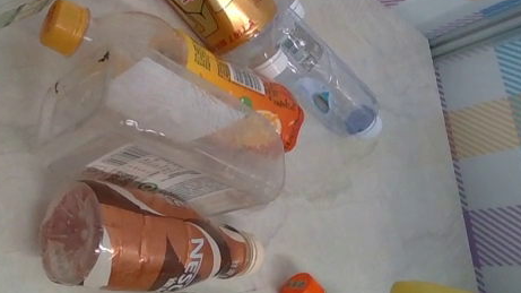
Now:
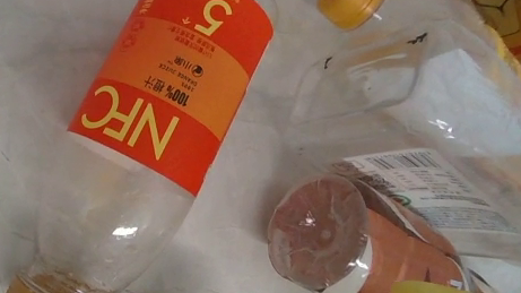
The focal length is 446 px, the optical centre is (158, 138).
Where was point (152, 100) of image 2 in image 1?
out of view
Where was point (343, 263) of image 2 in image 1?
[91, 254]
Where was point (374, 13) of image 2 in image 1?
[84, 37]
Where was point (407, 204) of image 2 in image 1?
[155, 188]
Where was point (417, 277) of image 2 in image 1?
[157, 246]
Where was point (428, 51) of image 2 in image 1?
[110, 66]
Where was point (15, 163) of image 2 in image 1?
out of view
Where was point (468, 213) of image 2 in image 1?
[197, 182]
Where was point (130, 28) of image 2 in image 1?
out of view
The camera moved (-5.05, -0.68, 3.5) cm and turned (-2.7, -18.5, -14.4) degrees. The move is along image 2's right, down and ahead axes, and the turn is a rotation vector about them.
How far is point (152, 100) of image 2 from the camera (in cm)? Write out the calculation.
Same point in image 1: out of view, so can't triangulate
Depth ~ 15.6 cm
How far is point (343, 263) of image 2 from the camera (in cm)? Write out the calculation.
Same point in image 1: (91, 254)
Lens distortion: small
Without the rotation = (91, 254) rotated by (2.7, 18.5, 14.4) degrees = (211, 229)
Parallax in x = 211 - 343 = -132 px
Pixels from centre = 211 - 158 = 53 px
Depth = (focal length * move right - pixels from centre * move ahead) / parallax = (446 * (-5.05) - 53 * 3.5) / (-132) = (-2252.3 - 185.5) / (-132) = -2437.8 / (-132) = 18.5 cm
